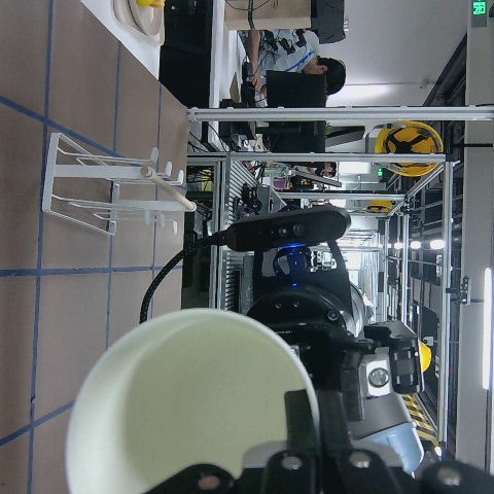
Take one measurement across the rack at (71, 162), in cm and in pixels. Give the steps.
Real size ≈ 25.3 cm
Edge pixels: (46, 178), (187, 200)
Apparent size = √((187 − 46)² + (200 − 178)²) = 143 px
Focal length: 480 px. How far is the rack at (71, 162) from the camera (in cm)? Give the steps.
Depth = focal length × real size / apparent size = 480 × 25.3 / 143 = 84.9 cm
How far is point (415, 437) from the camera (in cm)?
42.5
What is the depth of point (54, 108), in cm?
76.9
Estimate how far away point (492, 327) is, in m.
1.36
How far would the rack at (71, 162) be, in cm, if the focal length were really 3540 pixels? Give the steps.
Depth = focal length × real size / apparent size = 3540 × 25.3 / 143 = 626.3 cm
